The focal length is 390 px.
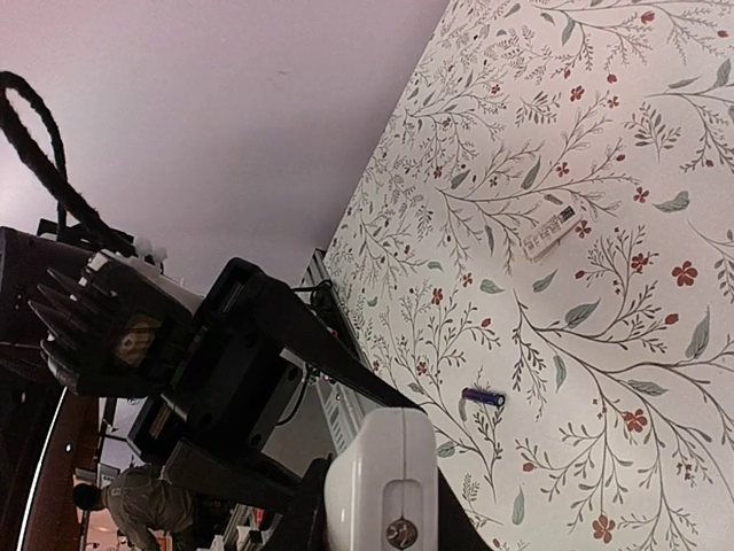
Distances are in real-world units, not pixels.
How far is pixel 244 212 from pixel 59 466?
4.486m

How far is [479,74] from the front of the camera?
44.4 cm

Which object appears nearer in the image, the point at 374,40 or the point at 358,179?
the point at 374,40

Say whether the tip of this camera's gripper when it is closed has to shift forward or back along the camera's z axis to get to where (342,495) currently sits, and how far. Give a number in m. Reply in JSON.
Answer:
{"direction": "back", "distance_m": 0.031}

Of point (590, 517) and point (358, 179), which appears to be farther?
point (358, 179)

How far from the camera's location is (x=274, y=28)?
569mm

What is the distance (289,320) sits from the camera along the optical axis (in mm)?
150

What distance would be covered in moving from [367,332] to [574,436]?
0.326m

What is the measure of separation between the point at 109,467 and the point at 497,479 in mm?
3894

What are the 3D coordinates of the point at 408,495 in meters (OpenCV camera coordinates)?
(0.007, 0.038, 0.060)

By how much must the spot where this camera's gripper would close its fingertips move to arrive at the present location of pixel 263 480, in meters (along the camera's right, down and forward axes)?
(-0.041, 0.026, 0.038)

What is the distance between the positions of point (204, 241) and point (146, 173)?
17.9cm

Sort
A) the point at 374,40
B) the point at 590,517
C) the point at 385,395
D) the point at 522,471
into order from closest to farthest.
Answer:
the point at 385,395
the point at 590,517
the point at 522,471
the point at 374,40

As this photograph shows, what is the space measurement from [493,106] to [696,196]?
0.270 meters

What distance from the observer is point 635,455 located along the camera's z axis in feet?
0.605

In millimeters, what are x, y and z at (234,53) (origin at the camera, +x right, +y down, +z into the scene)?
(-230, -378, 573)

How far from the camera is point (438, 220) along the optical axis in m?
0.447

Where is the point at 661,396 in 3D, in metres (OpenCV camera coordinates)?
(0.177, 0.074, 0.183)

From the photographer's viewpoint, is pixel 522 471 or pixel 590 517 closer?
pixel 590 517

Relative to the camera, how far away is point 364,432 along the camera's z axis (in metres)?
0.066

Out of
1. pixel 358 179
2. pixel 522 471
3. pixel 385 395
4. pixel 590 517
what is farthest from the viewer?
pixel 358 179

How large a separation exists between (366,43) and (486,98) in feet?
1.058

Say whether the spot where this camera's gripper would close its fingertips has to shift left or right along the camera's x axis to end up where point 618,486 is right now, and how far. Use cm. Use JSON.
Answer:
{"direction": "right", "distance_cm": 15.6}

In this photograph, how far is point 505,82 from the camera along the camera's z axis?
395mm

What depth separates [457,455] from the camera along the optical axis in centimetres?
31.7

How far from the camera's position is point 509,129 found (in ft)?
1.226

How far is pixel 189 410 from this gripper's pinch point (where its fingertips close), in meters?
0.085
